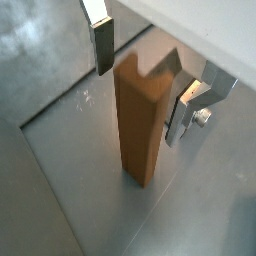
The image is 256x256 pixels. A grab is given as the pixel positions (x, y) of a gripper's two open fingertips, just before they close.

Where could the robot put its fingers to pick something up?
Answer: [[113, 91], [167, 124]]

